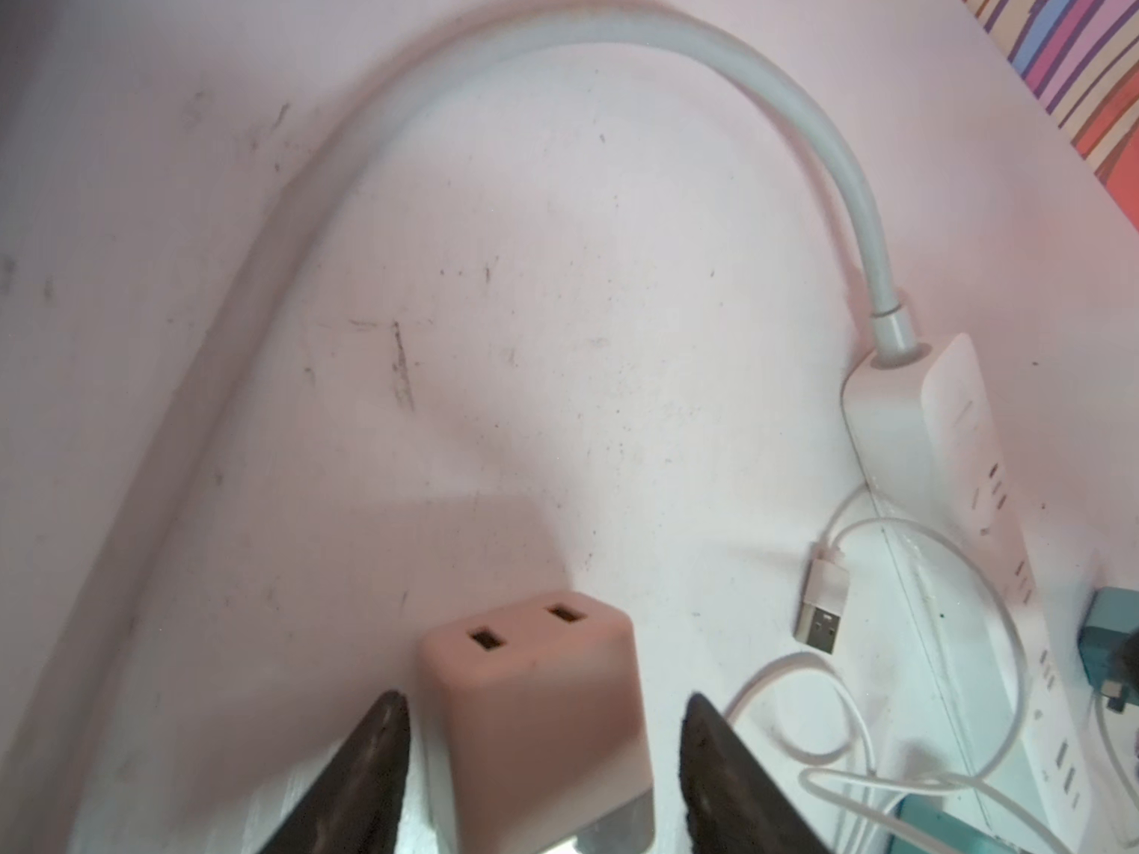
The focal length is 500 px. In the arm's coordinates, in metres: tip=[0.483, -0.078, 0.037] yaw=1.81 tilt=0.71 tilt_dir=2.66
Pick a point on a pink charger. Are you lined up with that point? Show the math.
Pink charger: at (533, 742)
Spot straight below the gripper: (539, 721)
Error right in the picture ~ -0.003 m
Error up in the picture ~ -0.001 m
Picture right, in the arm's axes = (cos(yaw), sin(yaw)) = (cos(1.81), sin(1.81)) = (-0.237, 0.972)
Picture up, in the arm's axes = (-sin(yaw), cos(yaw)) = (-0.972, -0.237)
Move = error right * picture right + error up * picture up = -0.003 * (-0.237, 0.972) + (-0.001) * (-0.972, -0.237) = (0.002, -0.003) m
Target = tip + move = (0.483, -0.078) + (0.002, -0.003) = (0.485, -0.081) m
Distance to move = sqrt(0.002**2 + (-0.003)**2) = 0.004 m
Lined up (within 0.02 m)? 0.004 < 0.02, so yes
